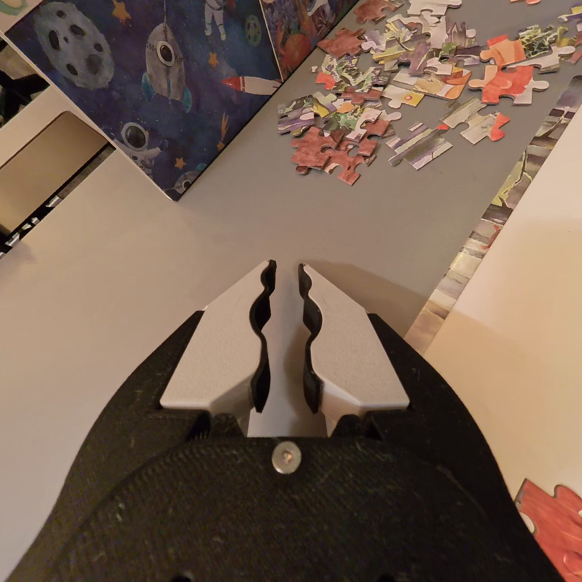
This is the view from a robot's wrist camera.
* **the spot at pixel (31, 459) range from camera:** 16.0 centimeters
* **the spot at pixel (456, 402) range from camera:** 6.5 centimeters
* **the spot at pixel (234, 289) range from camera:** 10.9 centimeters
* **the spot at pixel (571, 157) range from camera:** 15.6 centimeters
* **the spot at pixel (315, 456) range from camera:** 5.0 centimeters
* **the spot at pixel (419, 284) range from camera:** 15.1 centimeters
